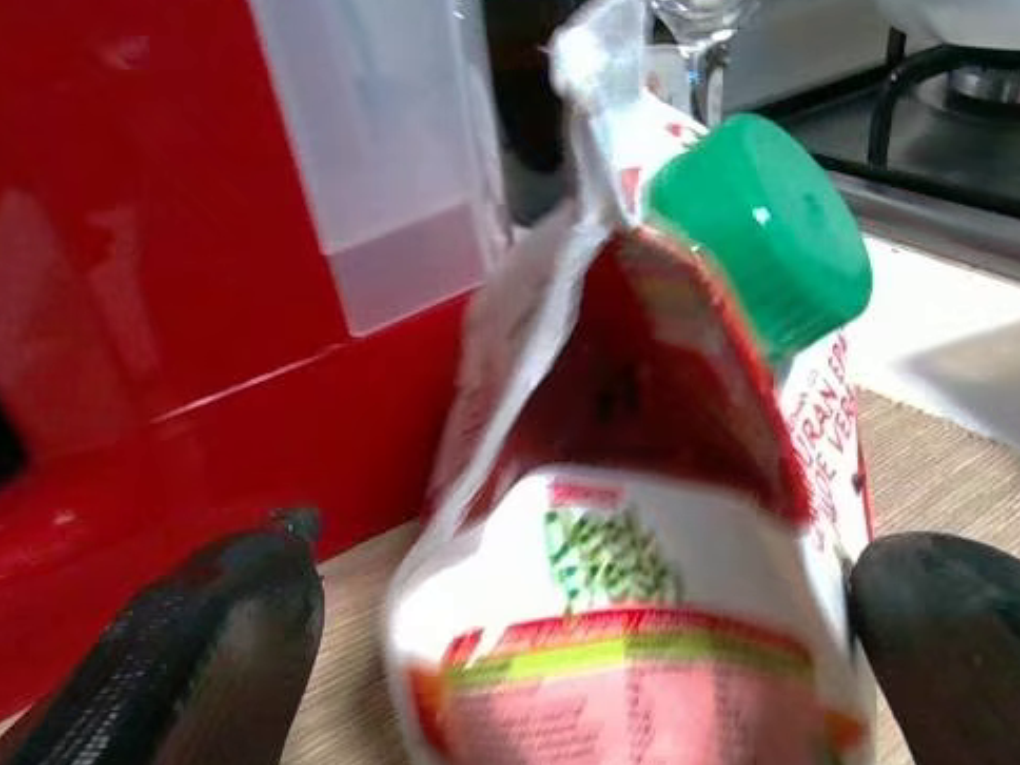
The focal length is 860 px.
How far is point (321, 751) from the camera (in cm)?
14.2
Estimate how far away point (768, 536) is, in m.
0.106
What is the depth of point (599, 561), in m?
0.117
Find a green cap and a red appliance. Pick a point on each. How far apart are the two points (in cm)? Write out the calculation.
Green cap: at (742, 194), depth ≈ 10.2 cm
Red appliance: at (68, 148), depth ≈ 11.6 cm
Gap across the image ≈ 8.8 cm
Depth gap = 11.6 - 10.2 = 1.4 cm
Straight-line distance = √(gap across the image² + depth gap²) = √(8.8² + 1.4²) = 8.9 cm
